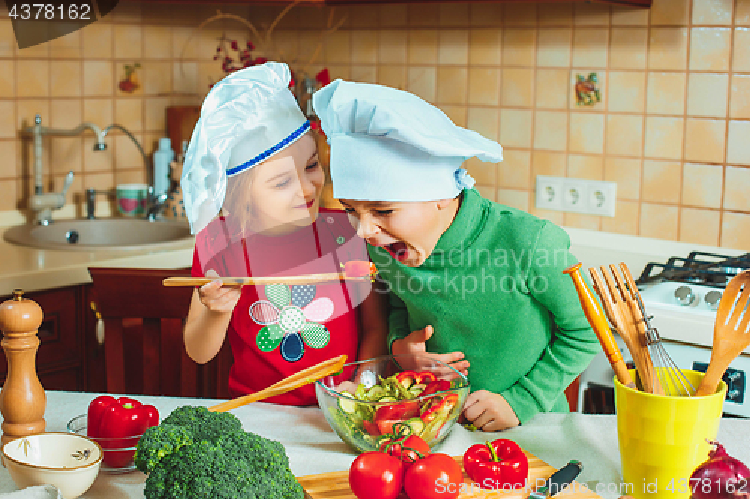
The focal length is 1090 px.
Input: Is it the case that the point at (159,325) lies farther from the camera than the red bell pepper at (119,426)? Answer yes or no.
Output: yes
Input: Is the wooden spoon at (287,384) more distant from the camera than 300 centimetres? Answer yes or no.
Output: no
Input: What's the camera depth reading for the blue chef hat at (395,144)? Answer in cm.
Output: The camera is separated from the blue chef hat at (395,144) by 149 centimetres.
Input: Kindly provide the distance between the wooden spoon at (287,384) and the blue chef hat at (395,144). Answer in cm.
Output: The wooden spoon at (287,384) and the blue chef hat at (395,144) sit about 37 centimetres from each other.
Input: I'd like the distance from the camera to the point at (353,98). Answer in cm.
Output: Looking through the camera, the point at (353,98) is about 146 centimetres away.
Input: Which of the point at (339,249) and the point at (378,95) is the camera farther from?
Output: Of the point at (339,249) and the point at (378,95), the more distant from the viewpoint is the point at (339,249).
